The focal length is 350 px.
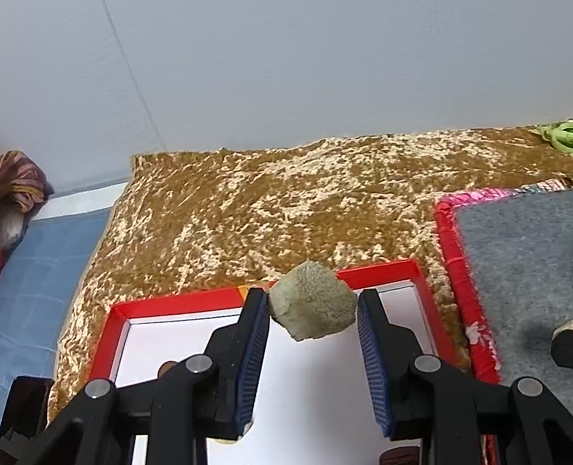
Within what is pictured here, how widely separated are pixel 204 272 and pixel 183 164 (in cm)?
18.6

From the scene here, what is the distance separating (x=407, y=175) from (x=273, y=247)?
15.0 cm

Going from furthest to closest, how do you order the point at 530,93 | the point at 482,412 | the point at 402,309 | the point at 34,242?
the point at 34,242
the point at 530,93
the point at 402,309
the point at 482,412

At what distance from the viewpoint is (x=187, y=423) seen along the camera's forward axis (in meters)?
0.060

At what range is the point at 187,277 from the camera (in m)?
0.309

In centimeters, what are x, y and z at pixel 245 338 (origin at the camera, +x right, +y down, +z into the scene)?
(-1.1, 2.8, 8.8)

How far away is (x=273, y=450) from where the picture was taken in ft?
0.608

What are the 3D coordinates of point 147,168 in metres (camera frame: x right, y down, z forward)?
(-0.195, -0.086, 0.452)

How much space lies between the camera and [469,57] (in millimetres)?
309

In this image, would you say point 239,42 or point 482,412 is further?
point 239,42

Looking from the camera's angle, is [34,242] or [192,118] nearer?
[192,118]

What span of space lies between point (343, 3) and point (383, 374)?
0.344m

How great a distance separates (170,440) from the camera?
5.4cm

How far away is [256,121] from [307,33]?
0.402ft

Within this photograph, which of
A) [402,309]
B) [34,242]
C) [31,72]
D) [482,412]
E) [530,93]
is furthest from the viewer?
[34,242]

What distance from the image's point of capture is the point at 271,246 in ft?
1.018

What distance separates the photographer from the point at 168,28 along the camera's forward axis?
0.326 metres

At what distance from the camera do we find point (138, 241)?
0.365 metres

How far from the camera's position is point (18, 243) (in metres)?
0.460

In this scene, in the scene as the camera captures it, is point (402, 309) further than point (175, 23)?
No

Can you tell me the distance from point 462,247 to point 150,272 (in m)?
0.288

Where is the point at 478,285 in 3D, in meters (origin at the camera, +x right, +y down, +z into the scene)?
(0.136, 0.040, 0.220)

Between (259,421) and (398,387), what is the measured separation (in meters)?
0.164
